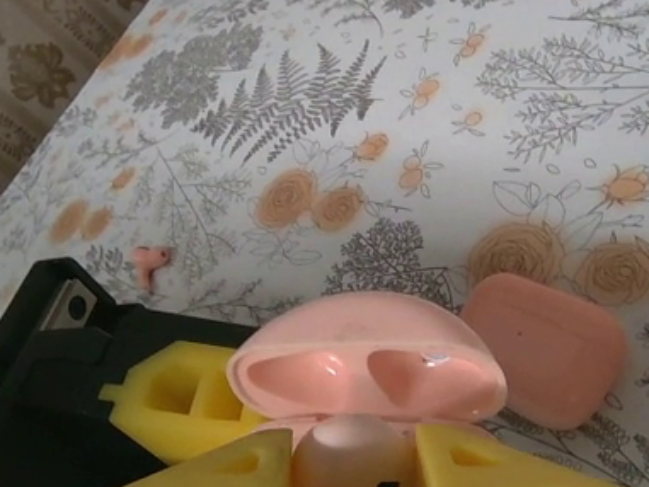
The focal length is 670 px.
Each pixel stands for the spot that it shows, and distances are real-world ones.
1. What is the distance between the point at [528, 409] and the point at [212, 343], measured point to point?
Around 12.6 centimeters
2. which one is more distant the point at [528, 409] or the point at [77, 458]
The point at [528, 409]
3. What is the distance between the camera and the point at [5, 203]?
Around 59.3 centimeters
